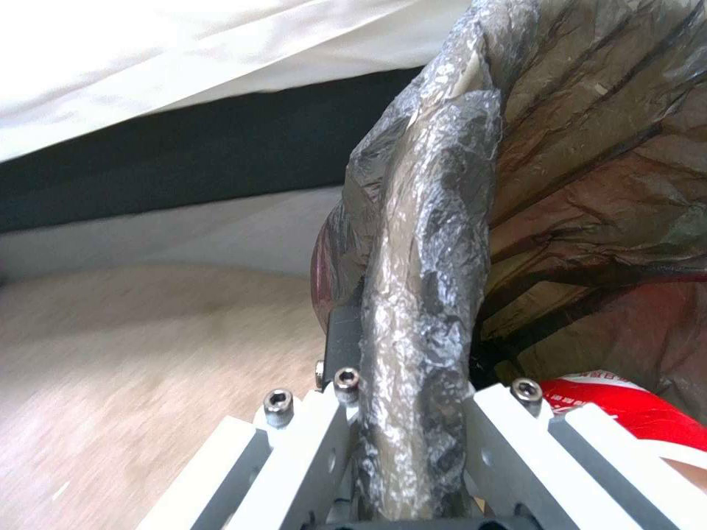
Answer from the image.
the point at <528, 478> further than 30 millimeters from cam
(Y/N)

Y

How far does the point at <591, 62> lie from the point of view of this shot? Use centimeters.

15.4 centimeters

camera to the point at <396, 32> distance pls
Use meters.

0.358 meters

